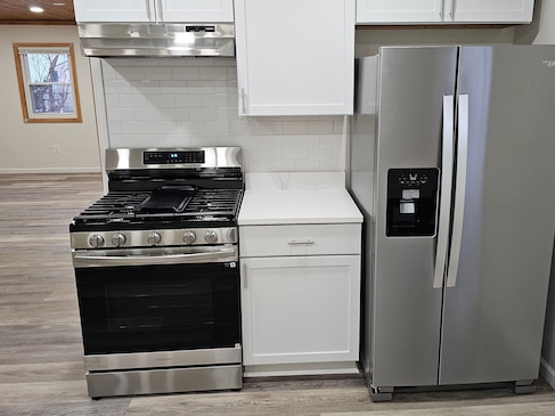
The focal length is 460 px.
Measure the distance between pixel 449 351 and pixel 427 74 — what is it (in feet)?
4.28

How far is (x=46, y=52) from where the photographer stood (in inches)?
293

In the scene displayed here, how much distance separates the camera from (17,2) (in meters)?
5.44

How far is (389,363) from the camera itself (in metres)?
2.22

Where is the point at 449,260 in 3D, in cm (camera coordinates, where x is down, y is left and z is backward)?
(24, -78, -205)

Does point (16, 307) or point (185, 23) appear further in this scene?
point (16, 307)

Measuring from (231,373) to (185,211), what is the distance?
846 mm

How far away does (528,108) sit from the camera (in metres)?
1.90

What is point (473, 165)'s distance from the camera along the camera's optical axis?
1.95 metres

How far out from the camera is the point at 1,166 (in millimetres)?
7894

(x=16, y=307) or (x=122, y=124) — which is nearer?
(x=122, y=124)

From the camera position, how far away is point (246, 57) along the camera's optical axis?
232 cm

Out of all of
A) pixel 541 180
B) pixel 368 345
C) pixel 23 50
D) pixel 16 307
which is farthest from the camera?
pixel 23 50

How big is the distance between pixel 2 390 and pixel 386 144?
7.46 feet

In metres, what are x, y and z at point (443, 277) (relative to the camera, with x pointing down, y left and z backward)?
(0.32, -0.76, -2.09)

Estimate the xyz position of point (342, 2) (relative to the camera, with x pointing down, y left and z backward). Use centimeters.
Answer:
(-102, -32, -224)

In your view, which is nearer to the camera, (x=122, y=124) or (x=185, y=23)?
(x=185, y=23)

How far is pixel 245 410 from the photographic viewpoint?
2272 mm

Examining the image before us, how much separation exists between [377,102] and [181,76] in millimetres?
1277

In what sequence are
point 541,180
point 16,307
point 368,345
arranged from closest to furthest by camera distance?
point 541,180 → point 368,345 → point 16,307

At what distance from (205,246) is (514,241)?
4.68 feet

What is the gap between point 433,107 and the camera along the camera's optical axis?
190 cm

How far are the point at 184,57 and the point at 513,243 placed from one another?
76.5 inches
